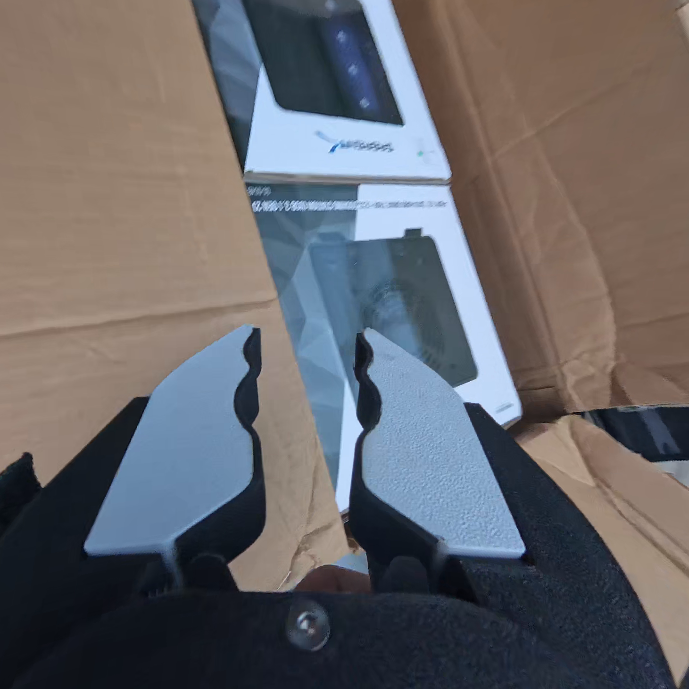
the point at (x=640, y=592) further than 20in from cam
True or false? False.
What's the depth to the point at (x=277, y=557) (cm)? 19.8cm.
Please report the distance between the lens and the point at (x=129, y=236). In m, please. 0.192m.
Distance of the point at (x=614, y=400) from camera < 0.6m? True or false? True.
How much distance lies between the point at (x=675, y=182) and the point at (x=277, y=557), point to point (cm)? 40.5cm.
